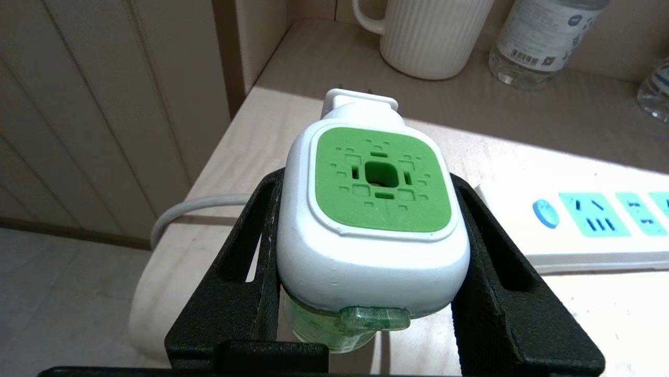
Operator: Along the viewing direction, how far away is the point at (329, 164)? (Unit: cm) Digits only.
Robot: 8.8
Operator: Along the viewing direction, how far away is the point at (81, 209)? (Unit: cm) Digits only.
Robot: 86.0
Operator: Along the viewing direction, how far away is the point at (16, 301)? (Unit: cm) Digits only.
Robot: 87.1
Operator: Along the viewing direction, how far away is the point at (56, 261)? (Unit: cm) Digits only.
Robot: 94.1
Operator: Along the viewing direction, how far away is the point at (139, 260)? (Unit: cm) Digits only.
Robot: 95.7
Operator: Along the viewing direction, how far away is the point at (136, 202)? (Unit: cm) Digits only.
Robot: 79.2
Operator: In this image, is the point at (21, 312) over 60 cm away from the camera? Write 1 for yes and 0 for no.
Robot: 1
